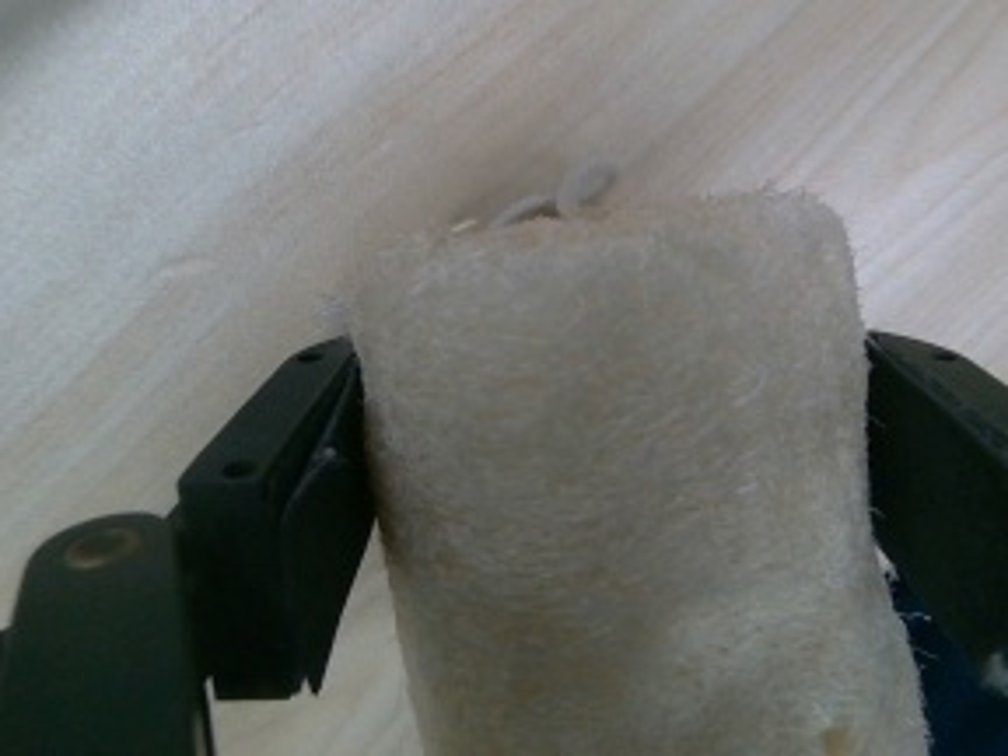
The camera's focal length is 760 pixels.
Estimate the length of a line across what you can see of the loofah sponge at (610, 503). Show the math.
True span: about 5.2 cm
Opposite edges: (387, 538), (861, 465)
Span in pixels = sqrt((861 - 387)^2 + (538 - 465)^2) = 480 px
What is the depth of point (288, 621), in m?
0.068
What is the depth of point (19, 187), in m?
0.110
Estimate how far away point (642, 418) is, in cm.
7.4
